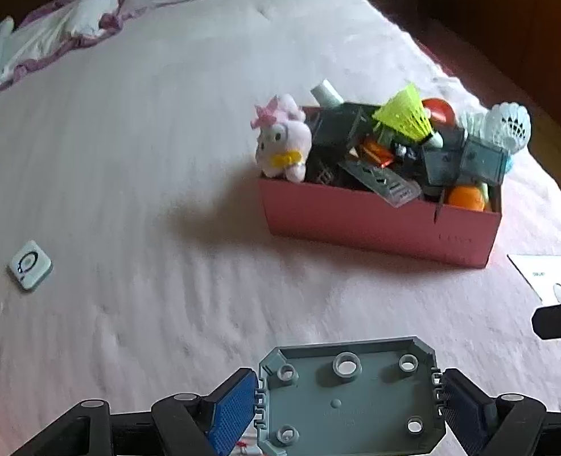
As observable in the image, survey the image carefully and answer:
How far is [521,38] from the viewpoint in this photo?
1.41m

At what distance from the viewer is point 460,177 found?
0.43 metres

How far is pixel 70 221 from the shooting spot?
65.7cm

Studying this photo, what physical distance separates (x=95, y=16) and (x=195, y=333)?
132.4 cm

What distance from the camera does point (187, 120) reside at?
78.7 centimetres

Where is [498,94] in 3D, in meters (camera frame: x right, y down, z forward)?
(0.859, -0.569, 1.520)

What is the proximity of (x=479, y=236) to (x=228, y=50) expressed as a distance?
78.8 cm

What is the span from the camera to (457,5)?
1.79 m

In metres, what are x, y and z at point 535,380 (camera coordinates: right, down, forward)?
(0.267, 0.159, 0.372)

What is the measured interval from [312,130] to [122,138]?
1.487 feet

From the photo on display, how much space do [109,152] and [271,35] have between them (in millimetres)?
517

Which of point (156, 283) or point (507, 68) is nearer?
point (156, 283)

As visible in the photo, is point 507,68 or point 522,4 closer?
point 522,4

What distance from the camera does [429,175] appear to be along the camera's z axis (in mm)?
438

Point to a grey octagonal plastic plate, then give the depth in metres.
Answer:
(349, 407), 0.132 metres

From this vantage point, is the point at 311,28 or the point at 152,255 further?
the point at 311,28

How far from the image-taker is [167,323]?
19.50 inches

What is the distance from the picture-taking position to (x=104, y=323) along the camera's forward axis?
0.51m
